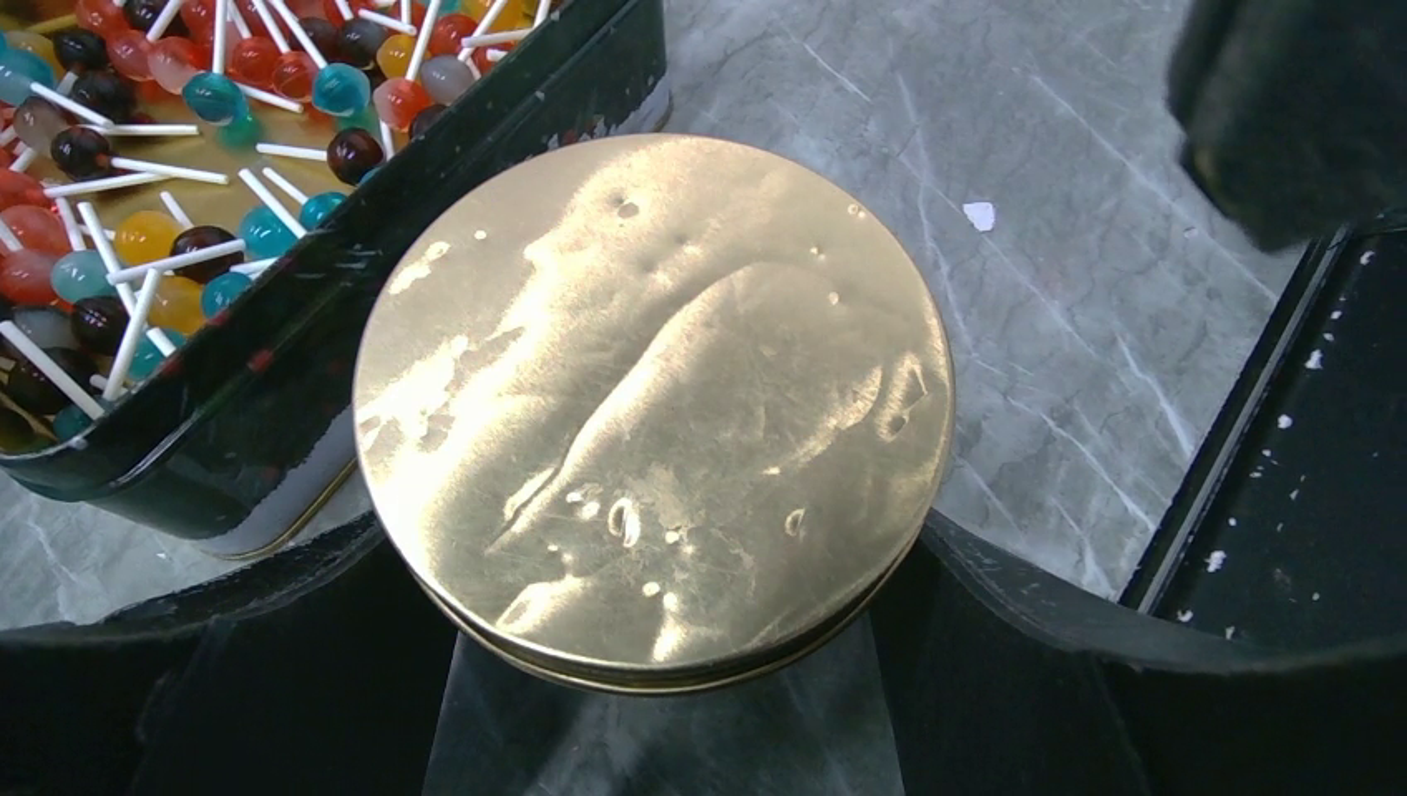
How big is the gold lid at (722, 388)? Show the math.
Actual size ≈ 7.8 cm
Edges: (376, 504), (938, 317)
Apparent size = √((938 - 376)² + (504 - 317)²) = 592 px
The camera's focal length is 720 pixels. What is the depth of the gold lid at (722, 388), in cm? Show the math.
Depth = focal length · actual size / apparent size = 720 · 7.8 / 592 = 9.5 cm
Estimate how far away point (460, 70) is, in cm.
19.6
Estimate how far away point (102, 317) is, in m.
0.160
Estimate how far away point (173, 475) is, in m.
0.121
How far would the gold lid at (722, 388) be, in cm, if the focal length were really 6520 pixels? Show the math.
Depth = focal length · actual size / apparent size = 6520 · 7.8 / 592 = 85.9 cm
